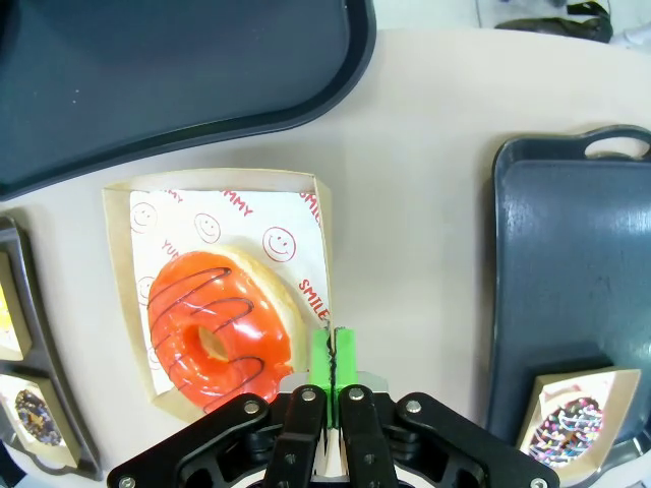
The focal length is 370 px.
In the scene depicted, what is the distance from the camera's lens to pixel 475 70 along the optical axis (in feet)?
0.876

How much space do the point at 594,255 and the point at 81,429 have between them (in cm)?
63.6

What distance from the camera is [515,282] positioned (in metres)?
0.296

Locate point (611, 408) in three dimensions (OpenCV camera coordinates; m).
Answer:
(0.316, 0.173, 0.294)

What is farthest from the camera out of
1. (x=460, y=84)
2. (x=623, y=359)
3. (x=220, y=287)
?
(x=623, y=359)

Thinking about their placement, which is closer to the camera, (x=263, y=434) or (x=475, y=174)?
(x=263, y=434)

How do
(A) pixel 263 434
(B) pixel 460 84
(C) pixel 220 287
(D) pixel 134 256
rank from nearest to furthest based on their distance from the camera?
(A) pixel 263 434
(C) pixel 220 287
(D) pixel 134 256
(B) pixel 460 84

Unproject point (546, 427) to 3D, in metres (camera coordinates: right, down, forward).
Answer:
(0.213, 0.170, 0.284)

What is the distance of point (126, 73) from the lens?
11.46 inches

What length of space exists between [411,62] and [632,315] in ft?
1.112

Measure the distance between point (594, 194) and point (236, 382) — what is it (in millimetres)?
328

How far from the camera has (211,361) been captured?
0.166 metres

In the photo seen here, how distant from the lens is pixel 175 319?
16.0 cm

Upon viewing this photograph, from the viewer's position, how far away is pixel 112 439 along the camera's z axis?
392 mm

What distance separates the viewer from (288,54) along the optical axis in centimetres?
27.7

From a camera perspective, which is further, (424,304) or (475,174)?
(424,304)

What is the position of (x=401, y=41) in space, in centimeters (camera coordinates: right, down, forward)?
(6.2, -17.5, 26.8)

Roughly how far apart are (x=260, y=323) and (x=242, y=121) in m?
0.203

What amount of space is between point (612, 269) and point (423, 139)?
0.228 metres

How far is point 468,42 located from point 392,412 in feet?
0.967

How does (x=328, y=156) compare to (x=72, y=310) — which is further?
(x=72, y=310)

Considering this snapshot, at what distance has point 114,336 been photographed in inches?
13.88

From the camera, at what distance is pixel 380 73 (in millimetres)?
276
